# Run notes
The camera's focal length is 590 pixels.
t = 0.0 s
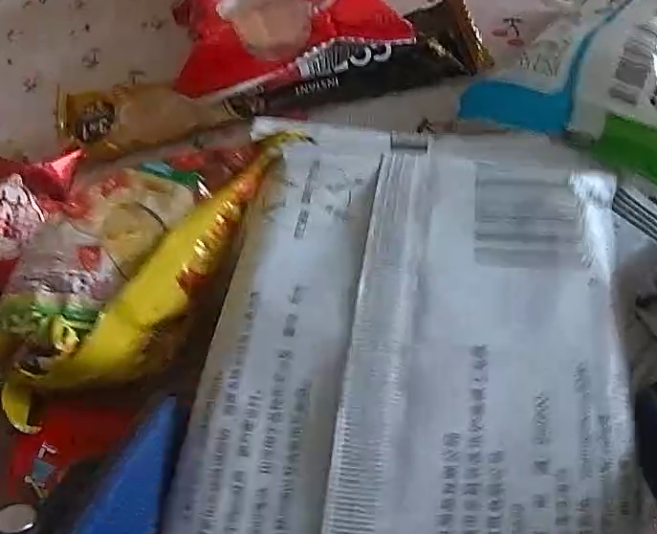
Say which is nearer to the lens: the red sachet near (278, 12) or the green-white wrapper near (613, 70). green-white wrapper
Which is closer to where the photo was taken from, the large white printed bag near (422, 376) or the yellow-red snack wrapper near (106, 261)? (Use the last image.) large white printed bag
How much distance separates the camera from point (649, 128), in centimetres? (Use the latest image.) 14.4
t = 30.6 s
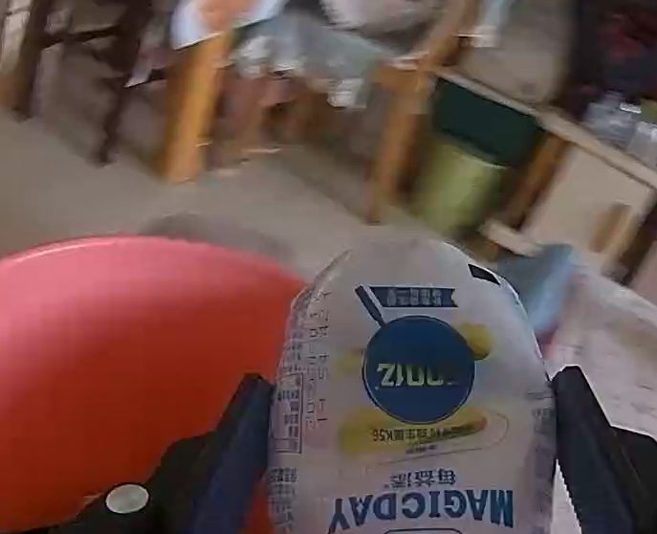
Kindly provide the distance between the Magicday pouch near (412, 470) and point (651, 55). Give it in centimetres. 148.3
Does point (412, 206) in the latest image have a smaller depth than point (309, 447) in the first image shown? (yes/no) no
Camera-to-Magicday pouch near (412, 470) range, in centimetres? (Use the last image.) 9.5
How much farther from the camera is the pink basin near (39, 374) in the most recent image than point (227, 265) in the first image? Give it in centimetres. 10.1
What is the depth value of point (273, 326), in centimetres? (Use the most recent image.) 26.8
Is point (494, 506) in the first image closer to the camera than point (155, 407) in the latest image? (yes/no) yes
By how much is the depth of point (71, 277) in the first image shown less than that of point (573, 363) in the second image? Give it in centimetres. 25.4
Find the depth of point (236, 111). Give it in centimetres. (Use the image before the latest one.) 18.4
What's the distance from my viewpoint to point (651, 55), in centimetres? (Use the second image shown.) 122.7
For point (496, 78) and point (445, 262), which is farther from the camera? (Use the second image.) point (496, 78)
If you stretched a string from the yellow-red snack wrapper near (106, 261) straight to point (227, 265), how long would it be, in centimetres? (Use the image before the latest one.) 2.9
